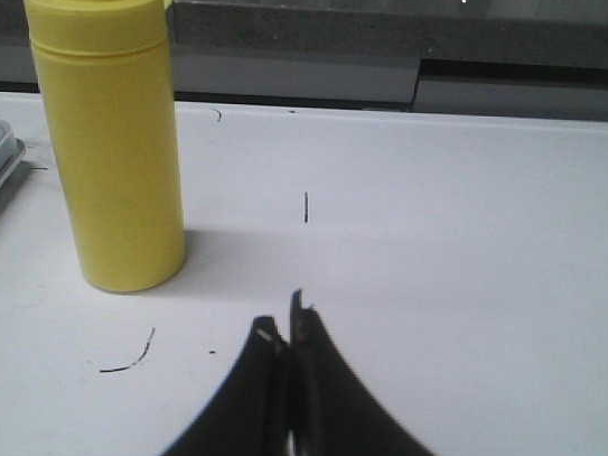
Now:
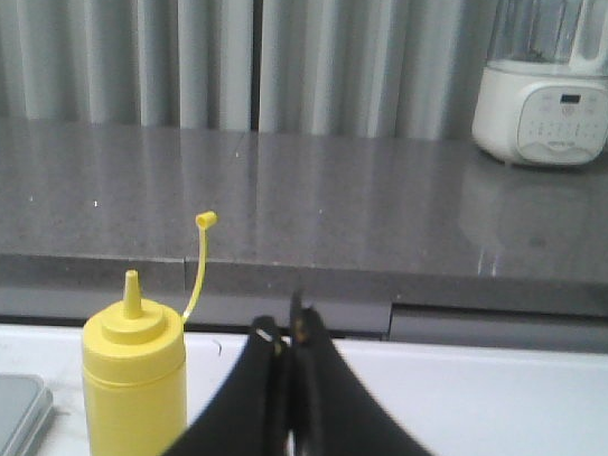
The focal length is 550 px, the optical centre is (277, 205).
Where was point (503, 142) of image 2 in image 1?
out of view
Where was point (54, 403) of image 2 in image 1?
[28, 157]
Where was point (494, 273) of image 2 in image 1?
[549, 16]
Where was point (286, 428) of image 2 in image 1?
on the gripper
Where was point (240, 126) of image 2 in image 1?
out of view
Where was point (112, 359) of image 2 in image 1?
[64, 14]
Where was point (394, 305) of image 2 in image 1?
[423, 62]
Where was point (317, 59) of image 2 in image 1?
out of view
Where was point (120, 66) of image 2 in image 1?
out of view
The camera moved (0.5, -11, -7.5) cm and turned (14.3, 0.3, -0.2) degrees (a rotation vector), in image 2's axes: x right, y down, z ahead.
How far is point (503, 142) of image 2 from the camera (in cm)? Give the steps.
Match in image 1: out of view, so can't triangulate
Depth: about 98.1 cm
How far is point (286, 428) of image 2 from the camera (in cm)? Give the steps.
Match in image 1: it moves with the camera, so can't triangulate
Depth: about 9.2 cm
